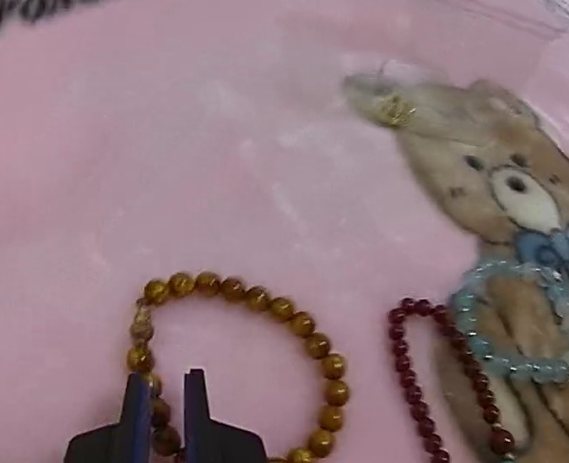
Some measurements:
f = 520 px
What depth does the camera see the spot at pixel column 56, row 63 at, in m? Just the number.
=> 0.204
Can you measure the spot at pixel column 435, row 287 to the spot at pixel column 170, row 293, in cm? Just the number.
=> 9.2
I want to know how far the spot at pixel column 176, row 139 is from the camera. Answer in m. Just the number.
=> 0.193
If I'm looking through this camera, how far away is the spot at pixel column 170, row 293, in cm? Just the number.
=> 14.9
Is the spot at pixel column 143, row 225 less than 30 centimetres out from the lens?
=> yes
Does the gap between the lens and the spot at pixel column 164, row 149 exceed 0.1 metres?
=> yes
